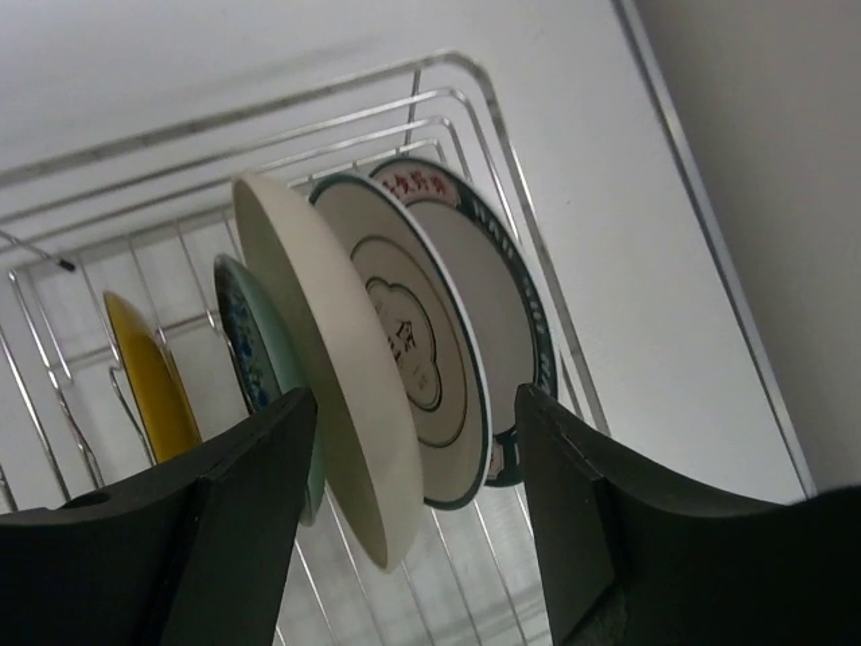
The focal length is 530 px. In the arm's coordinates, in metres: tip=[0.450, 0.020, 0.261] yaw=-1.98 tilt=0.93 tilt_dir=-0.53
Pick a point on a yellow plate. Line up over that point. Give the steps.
Yellow plate: pixel (151, 366)
Spot straight below the gripper: (403, 388)
Offset right in the image ≈ -0.104 m
Offset up in the image ≈ 0.008 m
Image right, in the arm's axes = (cos(yaw), sin(yaw)) = (cos(-1.98), sin(-1.98)) = (-0.398, -0.917)
Image up, in the arm's axes = (-sin(yaw), cos(yaw)) = (0.917, -0.398)
Move = offset right · image right + offset up · image up = -0.104 · (-0.398, -0.917) + 0.008 · (0.917, -0.398) = (0.049, 0.092) m
New position = tip + move = (0.450, 0.020) + (0.049, 0.092) = (0.499, 0.112) m
Distance to move = √(0.049² + 0.092²) = 0.104 m
Already lined up (within 0.02 m)? 0.104 ≥ 0.02, so no
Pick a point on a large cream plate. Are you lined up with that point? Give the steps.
Large cream plate: pixel (297, 259)
Spot straight below the gripper: (403, 388)
Offset right in the image ≈ -0.035 m
Offset up in the image ≈ 0.044 m
Image right, in the arm's axes = (cos(yaw), sin(yaw)) = (cos(-1.98), sin(-1.98)) = (-0.398, -0.917)
Image up, in the arm's axes = (-sin(yaw), cos(yaw)) = (0.917, -0.398)
Move = offset right · image right + offset up · image up = -0.035 · (-0.398, -0.917) + 0.044 · (0.917, -0.398) = (0.054, 0.015) m
New position = tip + move = (0.450, 0.020) + (0.054, 0.015) = (0.504, 0.035) m
Distance to move = √(0.054² + 0.015²) = 0.056 m
Lined up (within 0.02 m)? 0.056 ≥ 0.02, so no
